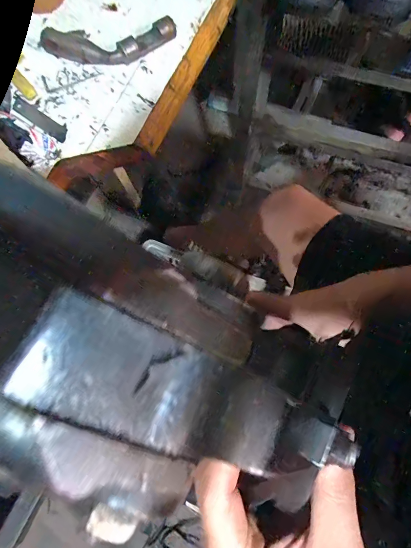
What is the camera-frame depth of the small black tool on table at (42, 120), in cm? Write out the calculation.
Edge pixels: (13, 103), (66, 136)
True span across the view ~ 7.4 cm
Span in the image = sqrt((66 - 13)**2 + (136 - 103)**2) = 62 px
Focal length ~ 330 px
Distance = focal length * true span / span in the image = 330 * 7.4 / 62 = 39.4 cm
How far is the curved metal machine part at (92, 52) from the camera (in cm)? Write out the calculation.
Edge pixels: (39, 46), (176, 33)
True span across the view ~ 17.0 cm
Span in the image = sqrt((176 - 39)**2 + (46 - 33)**2) = 138 px
Distance = focal length * true span / span in the image = 330 * 17.0 / 138 = 40.7 cm
